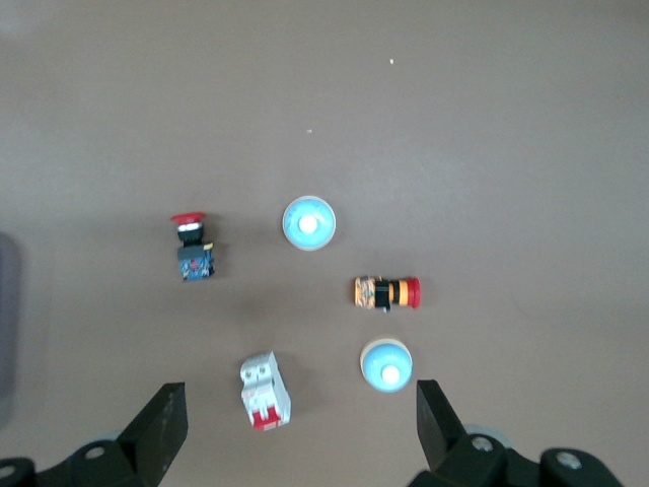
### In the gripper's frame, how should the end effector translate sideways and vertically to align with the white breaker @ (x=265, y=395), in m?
It's 0.055 m to the left and 0.138 m down in the gripper's frame.

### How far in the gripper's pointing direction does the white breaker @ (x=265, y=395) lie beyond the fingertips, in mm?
258 mm or so.

